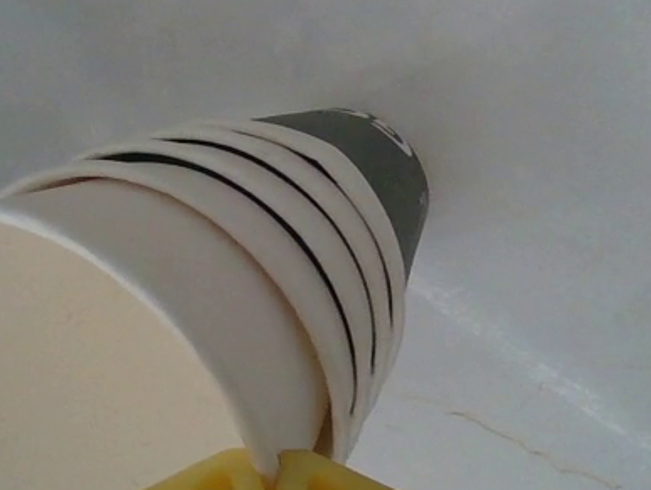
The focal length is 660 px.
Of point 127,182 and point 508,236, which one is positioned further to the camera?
point 508,236

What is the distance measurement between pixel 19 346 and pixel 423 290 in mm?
175

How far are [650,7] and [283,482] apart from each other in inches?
7.94

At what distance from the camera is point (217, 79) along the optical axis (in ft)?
0.880

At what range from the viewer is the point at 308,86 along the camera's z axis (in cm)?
25.7

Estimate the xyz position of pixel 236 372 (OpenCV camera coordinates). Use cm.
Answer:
(-1.1, 1.6, 8.2)

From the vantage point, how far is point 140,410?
0.452 feet

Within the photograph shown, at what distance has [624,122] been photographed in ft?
0.751

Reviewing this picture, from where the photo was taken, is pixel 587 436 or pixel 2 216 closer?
pixel 2 216

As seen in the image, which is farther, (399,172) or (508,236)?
(508,236)

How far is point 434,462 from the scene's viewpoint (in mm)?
296

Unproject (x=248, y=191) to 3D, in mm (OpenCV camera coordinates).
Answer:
(-14, -9, 115)

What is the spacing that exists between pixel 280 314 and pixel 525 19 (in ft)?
0.554

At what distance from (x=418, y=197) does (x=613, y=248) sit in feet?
0.242

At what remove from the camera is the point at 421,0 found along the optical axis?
235 millimetres

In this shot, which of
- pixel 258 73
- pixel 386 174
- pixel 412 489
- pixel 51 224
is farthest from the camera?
pixel 412 489

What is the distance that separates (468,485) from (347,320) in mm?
208

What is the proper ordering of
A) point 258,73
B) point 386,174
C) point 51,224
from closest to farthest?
1. point 51,224
2. point 386,174
3. point 258,73

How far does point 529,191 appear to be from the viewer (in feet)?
0.805

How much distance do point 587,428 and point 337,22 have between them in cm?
18.4

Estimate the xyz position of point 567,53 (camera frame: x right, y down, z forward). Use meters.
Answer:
(0.080, -0.064, 0.227)

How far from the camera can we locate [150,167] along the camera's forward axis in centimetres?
10.7

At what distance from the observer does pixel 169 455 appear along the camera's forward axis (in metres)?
0.136
